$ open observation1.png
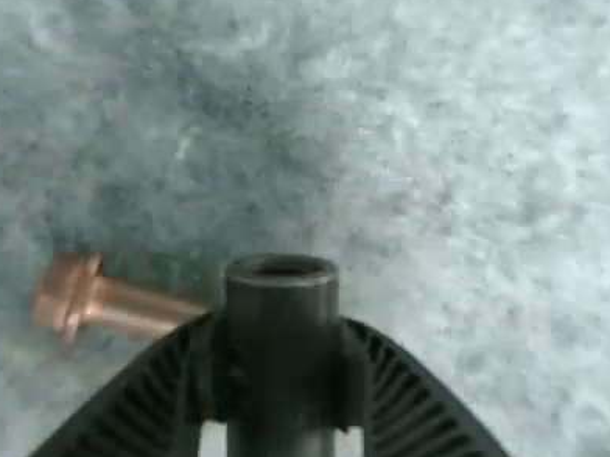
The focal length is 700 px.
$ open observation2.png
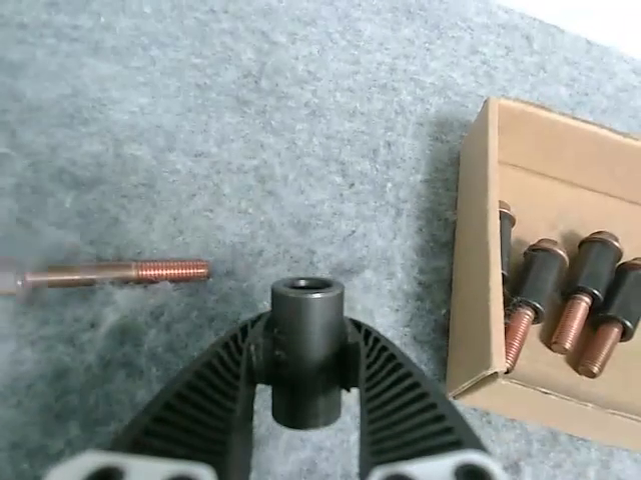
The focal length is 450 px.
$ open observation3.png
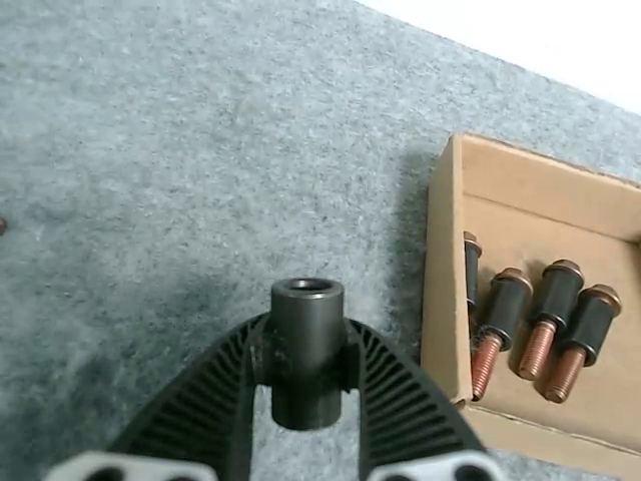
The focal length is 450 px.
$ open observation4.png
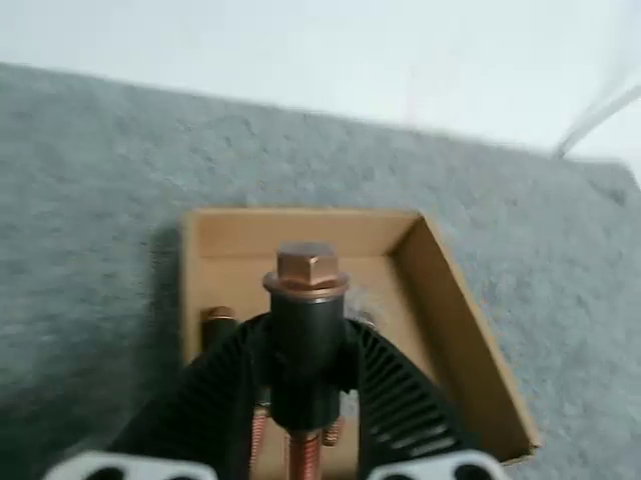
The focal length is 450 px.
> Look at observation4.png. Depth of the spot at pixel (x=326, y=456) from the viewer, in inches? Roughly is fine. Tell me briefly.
9 inches.
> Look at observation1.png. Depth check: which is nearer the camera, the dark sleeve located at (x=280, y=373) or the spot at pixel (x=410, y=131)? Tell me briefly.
Should be the dark sleeve located at (x=280, y=373).
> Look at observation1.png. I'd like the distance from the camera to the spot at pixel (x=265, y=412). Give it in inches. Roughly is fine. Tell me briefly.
The camera is 5 inches from the spot at pixel (x=265, y=412).
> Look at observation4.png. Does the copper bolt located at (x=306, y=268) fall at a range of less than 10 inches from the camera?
yes
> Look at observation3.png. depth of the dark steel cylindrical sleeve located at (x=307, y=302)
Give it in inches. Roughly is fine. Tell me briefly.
About 4 inches.
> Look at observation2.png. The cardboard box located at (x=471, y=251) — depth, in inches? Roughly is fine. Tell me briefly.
About 8 inches.
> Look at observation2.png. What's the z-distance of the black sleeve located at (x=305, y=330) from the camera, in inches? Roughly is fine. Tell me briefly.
Close to 4 inches.
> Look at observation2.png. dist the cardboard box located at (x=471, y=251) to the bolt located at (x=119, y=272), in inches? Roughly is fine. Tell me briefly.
Roughly 6 inches.
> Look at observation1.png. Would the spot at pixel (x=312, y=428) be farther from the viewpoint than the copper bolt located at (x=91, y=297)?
no
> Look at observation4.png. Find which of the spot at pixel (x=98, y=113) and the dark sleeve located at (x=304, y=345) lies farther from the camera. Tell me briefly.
The spot at pixel (x=98, y=113), by depth.
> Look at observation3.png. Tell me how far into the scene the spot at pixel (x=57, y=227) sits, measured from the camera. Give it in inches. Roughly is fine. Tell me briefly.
Roughly 8 inches.
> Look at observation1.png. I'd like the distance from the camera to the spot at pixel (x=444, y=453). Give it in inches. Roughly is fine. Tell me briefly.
About 4 inches from the camera.
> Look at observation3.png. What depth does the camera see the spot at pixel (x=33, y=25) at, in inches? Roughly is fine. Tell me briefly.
Approximately 11 inches.
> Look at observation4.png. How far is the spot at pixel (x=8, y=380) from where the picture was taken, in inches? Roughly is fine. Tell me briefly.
Close to 8 inches.
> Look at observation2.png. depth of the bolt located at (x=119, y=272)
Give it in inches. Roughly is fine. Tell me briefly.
Close to 7 inches.
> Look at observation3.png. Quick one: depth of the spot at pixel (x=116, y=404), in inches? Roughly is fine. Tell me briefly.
Its depth is about 6 inches.
